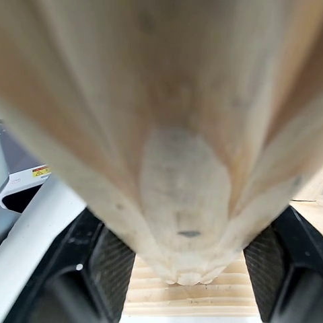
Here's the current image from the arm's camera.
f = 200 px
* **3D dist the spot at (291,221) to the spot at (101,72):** 6.4 cm
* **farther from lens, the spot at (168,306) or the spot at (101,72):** the spot at (168,306)
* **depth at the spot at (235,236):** 6.1 cm
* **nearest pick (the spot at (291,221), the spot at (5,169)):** the spot at (291,221)
